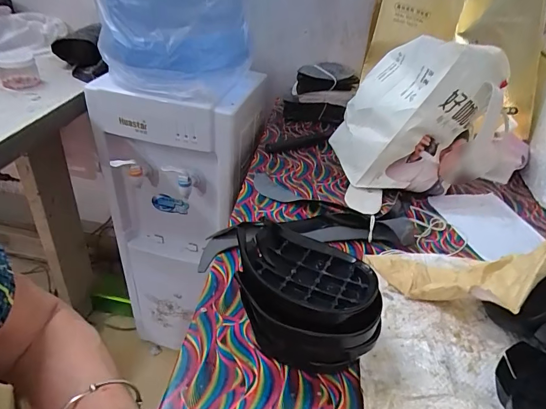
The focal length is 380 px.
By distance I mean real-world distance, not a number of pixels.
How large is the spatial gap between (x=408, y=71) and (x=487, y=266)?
1.017 feet

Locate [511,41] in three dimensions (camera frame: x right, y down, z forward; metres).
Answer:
(0.454, -0.310, 0.723)

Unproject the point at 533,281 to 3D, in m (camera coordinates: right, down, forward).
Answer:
(0.271, 0.080, 0.395)

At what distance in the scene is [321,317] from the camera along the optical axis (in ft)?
1.03

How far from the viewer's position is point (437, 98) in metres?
0.56

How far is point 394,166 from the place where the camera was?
60.7cm

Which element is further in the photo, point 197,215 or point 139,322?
point 139,322

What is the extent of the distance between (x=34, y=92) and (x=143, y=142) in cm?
24.3

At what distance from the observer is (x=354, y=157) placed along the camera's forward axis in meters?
0.63

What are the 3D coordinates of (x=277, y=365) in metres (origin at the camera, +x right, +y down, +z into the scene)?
(0.005, 0.159, 0.375)

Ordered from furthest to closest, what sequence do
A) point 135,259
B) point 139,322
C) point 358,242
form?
point 139,322 > point 135,259 > point 358,242

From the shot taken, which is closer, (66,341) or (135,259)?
(66,341)

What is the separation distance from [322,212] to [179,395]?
326 millimetres

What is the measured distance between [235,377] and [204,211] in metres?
0.50

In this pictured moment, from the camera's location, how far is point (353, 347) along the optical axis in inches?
12.99

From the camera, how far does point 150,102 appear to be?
0.67 m

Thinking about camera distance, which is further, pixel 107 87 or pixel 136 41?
pixel 107 87

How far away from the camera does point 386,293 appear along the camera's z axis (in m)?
0.46

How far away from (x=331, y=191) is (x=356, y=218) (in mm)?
103

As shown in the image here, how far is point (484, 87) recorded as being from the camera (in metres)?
0.55

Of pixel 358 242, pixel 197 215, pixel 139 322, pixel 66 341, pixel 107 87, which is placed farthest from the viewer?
pixel 139 322

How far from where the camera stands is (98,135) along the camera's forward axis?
0.74 metres

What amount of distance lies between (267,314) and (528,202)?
0.59 metres
